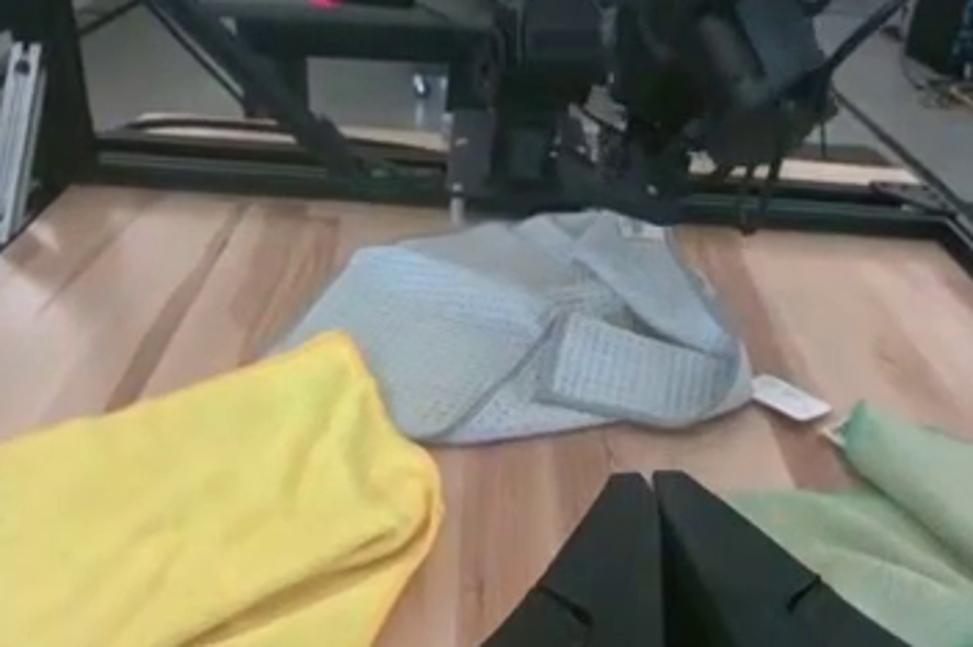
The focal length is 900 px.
planar end effector move to the yellow towel at 78,540 (m; count right and down as positive) = -0.22, +0.16
lateral correction for the grey-blue towel at 523,327 = left
delta to the lime green towel at 963,554 (gripper frame) (m; positive means right and down and forward) = +0.18, +0.18, +0.27
